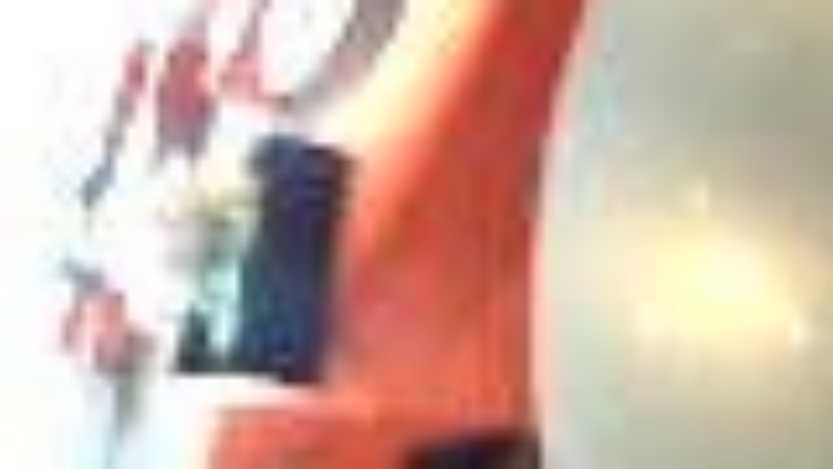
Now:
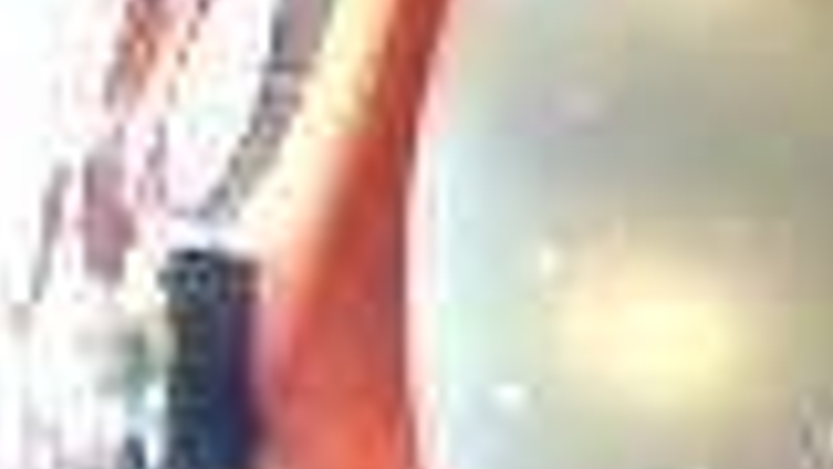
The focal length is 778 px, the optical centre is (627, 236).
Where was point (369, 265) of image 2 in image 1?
[463, 182]
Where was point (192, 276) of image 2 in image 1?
[285, 165]
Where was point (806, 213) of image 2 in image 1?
out of view
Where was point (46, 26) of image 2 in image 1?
out of view
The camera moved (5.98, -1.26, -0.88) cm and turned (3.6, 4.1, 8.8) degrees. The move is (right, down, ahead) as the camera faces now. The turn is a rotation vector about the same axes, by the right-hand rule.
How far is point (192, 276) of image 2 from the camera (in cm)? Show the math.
Same point in image 1: (285, 165)
Lens distortion: too large to triangulate
Estimated depth ~ 107.1 cm
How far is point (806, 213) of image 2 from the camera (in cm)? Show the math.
Same point in image 1: out of view, so can't triangulate
Estimated depth ~ 34.0 cm
